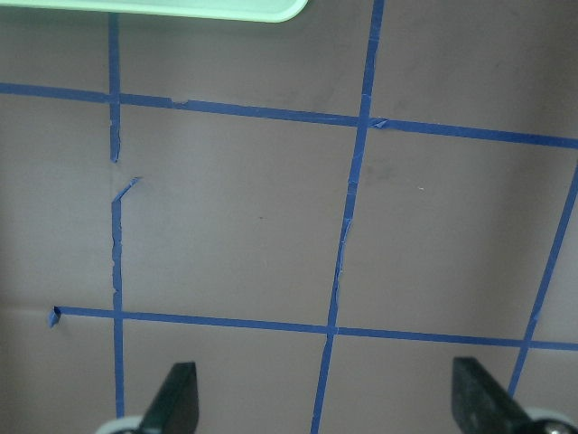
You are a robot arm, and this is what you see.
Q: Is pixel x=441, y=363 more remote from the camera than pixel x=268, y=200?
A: Yep.
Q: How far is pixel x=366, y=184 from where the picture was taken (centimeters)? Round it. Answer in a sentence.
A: Looking through the camera, pixel x=366, y=184 is about 44 centimeters away.
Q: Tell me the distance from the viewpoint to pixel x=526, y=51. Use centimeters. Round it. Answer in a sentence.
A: Relative to the camera, pixel x=526, y=51 sits at a depth of 40 centimeters.
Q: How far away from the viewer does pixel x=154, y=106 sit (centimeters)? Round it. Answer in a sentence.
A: Pixel x=154, y=106 sits 41 centimeters from the camera.
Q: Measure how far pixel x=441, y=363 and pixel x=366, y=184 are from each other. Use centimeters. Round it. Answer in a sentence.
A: As the crow flies, pixel x=441, y=363 to pixel x=366, y=184 is 24 centimeters.
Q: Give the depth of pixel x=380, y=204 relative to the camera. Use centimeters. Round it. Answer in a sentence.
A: Pixel x=380, y=204 is at a depth of 44 centimeters.
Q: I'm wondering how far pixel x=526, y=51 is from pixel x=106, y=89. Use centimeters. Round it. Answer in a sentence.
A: The direct distance between pixel x=106, y=89 and pixel x=526, y=51 works out to 41 centimeters.
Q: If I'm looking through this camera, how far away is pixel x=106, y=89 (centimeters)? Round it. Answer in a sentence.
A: Seen from the camera, pixel x=106, y=89 lies at a depth of 40 centimeters.
